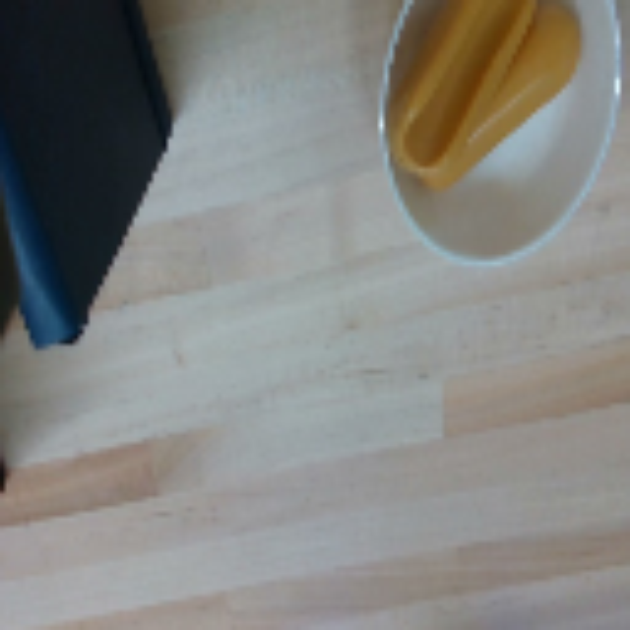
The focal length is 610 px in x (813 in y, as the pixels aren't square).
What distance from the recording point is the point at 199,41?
31.1cm

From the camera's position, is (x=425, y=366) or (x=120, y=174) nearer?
(x=120, y=174)

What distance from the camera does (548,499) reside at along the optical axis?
424mm

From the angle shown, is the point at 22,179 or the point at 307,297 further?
the point at 307,297

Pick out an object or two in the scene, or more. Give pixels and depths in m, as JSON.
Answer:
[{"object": "bowl", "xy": [514, 189], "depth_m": 0.323}]

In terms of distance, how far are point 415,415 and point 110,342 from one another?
0.196 metres

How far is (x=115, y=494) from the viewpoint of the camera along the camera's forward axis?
417 mm

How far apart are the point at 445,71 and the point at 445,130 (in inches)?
0.79

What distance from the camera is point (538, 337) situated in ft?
1.238

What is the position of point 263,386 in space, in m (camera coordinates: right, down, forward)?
(-0.034, 0.035, 0.387)

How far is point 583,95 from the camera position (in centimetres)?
30.4

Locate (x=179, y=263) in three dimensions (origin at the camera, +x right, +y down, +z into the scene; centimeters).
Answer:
(-8.0, -2.2, 35.6)

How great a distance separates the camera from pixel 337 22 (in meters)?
0.309

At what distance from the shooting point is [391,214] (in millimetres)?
346

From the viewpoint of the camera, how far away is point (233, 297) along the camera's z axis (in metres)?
0.364

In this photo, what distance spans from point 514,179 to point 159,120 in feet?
0.608

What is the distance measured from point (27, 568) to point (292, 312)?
0.814ft

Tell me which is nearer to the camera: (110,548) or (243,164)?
(243,164)
